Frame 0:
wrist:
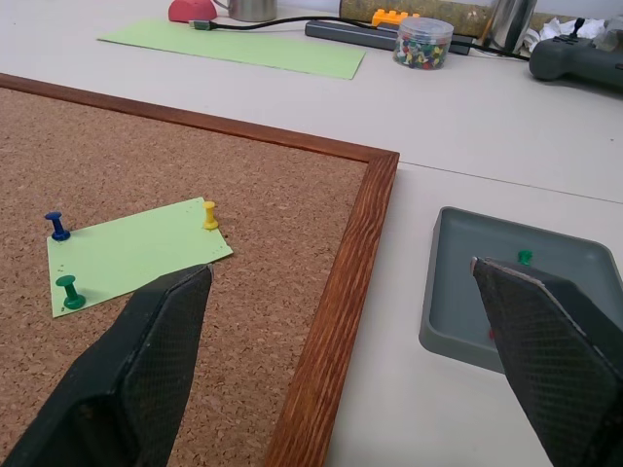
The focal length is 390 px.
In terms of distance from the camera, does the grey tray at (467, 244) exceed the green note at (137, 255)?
Yep

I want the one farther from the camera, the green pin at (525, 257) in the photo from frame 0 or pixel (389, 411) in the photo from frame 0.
That's the green pin at (525, 257) in the photo from frame 0.

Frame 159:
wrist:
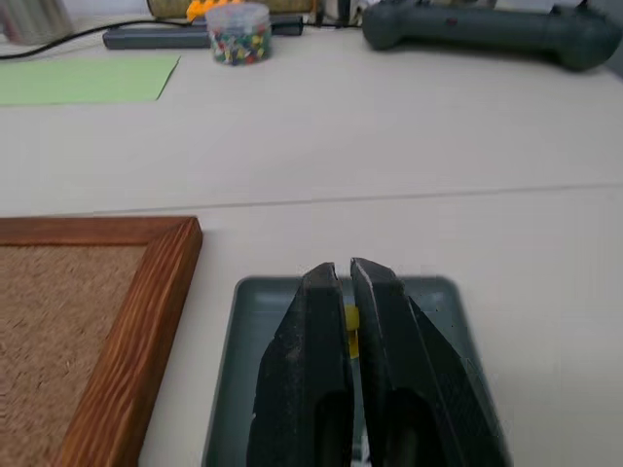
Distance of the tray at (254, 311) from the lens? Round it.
Approximately 16 cm.

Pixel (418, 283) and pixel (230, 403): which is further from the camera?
That would be pixel (418, 283).

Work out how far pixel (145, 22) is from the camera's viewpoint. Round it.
49 cm or so.

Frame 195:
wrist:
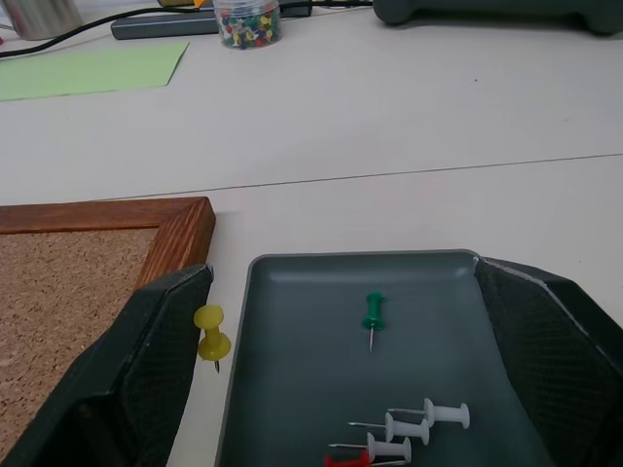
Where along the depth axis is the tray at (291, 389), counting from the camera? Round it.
13 cm.

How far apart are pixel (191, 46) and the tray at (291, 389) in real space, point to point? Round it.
Roughly 38 cm in a straight line.

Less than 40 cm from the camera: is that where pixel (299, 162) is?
Yep

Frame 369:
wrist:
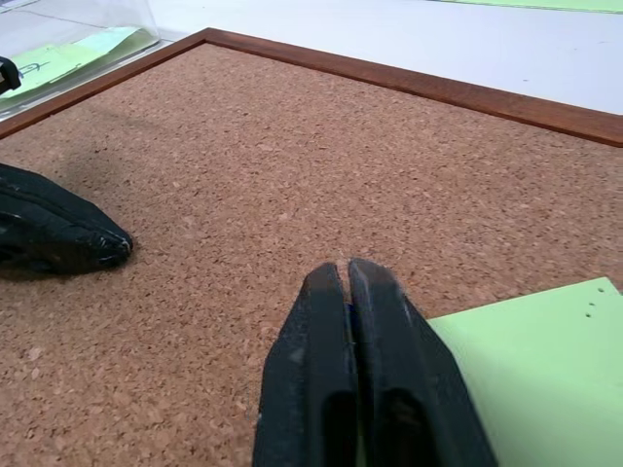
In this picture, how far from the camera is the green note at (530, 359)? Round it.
9 cm.

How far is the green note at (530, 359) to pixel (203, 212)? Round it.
That's roughly 11 cm.

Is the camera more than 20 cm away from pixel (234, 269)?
Nope

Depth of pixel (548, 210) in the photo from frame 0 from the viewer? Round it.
25 cm, roughly.

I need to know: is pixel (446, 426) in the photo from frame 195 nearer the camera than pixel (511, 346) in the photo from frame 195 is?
Nope

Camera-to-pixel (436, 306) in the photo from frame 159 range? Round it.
Pixel (436, 306) in the photo from frame 159 sits about 15 cm away.

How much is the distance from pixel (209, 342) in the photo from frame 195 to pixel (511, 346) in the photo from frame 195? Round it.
7 cm or so.

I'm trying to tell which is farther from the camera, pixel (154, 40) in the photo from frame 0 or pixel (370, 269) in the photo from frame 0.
Pixel (154, 40) in the photo from frame 0 is farther.

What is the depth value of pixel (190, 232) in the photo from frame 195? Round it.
Pixel (190, 232) in the photo from frame 195 sits about 17 cm away.

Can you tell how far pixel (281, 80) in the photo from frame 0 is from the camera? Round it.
Maybe 38 cm.

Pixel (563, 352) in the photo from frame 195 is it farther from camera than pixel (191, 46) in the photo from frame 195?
Nope

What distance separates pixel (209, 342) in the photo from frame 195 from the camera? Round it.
9 cm.

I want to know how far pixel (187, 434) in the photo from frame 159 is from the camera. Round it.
13 cm.

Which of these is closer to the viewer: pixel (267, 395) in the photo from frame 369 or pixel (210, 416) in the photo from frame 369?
The nearer one is pixel (267, 395) in the photo from frame 369.

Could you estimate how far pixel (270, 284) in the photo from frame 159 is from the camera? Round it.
Approximately 17 cm.

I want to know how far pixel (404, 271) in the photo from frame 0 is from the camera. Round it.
Pixel (404, 271) in the photo from frame 0 sits about 19 cm away.

